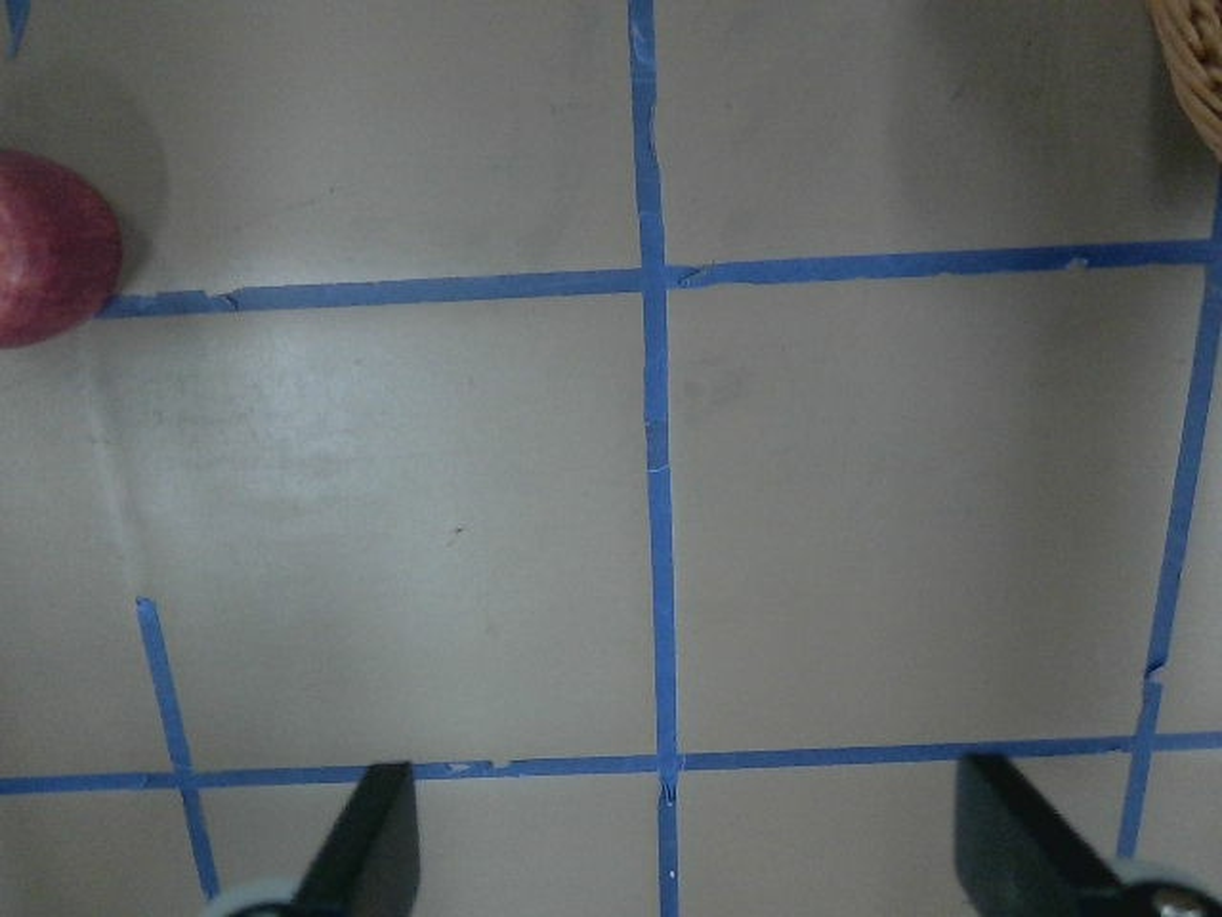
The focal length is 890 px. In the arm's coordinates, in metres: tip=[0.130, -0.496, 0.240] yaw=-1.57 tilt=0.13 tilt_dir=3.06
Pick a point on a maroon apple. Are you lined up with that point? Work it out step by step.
Maroon apple: pixel (62, 247)
Going straight down, the gripper lands at: (648, 456)
Offset right in the image ≈ -0.216 m
Offset up in the image ≈ 0.096 m
Image right, in the arm's axes = (cos(yaw), sin(yaw)) = (cos(-1.57), sin(-1.57)) = (0.001, -1.000)
Image up, in the arm's axes = (-sin(yaw), cos(yaw)) = (1.000, 0.001)
Move = offset right · image right + offset up · image up = -0.216 · (0.001, -1.000) + 0.096 · (1.000, 0.001) = (0.096, 0.216) m
New position = tip + move = (0.130, -0.496) + (0.096, 0.216) = (0.226, -0.280) m
Distance to move = √(0.096² + 0.216²) = 0.236 m
Lined up (within 0.02 m)? 0.236 ≥ 0.02, so no
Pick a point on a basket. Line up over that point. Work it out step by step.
Basket: pixel (1190, 37)
Going straight down, the gripper lands at: (648, 456)
Offset right in the image ≈ 0.171 m
Offset up in the image ≈ 0.153 m
Image right, in the arm's axes = (cos(yaw), sin(yaw)) = (cos(-1.57), sin(-1.57)) = (0.001, -1.000)
Image up, in the arm's axes = (-sin(yaw), cos(yaw)) = (1.000, 0.001)
Move = offset right · image right + offset up · image up = 0.171 · (0.001, -1.000) + 0.153 · (1.000, 0.001) = (0.153, -0.171) m
New position = tip + move = (0.130, -0.496) + (0.153, -0.171) = (0.283, -0.667) m
Distance to move = √(0.153² + (-0.171)²) = 0.229 m
Lined up before the move (within 0.02 m)? 0.229 ≥ 0.02, so no
